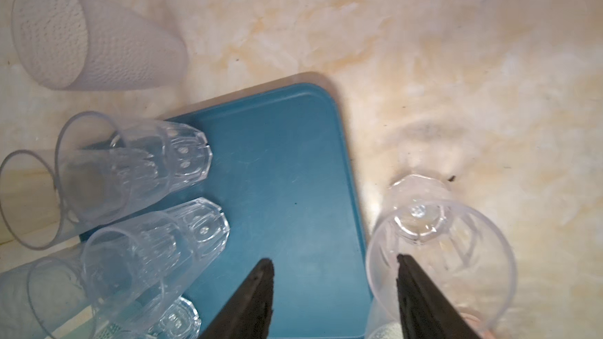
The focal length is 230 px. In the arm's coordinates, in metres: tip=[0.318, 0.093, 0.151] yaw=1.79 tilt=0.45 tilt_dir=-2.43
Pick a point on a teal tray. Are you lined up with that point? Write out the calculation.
Teal tray: at (286, 157)
Spot straight below the gripper: (365, 190)
Gap right in the image ≈ -0.082 m
Gap up in the image ≈ 0.029 m
Image right, in the arm's axes = (cos(yaw), sin(yaw)) = (cos(1.79), sin(1.79)) = (-0.217, 0.976)
Image up, in the arm's axes = (-sin(yaw), cos(yaw)) = (-0.976, -0.217)
Move = gap right * image right + gap up * image up = -0.082 * (-0.217, 0.976) + 0.029 * (-0.976, -0.217) = (-0.011, -0.086) m
Target = tip + move = (0.318, 0.093) + (-0.011, -0.086) = (0.307, 0.007) m
Length of the move = sqrt((-0.011)^2 + (-0.086)^2) = 0.087 m
Lined up (within 0.02 m)? 0.087 >= 0.02, so no
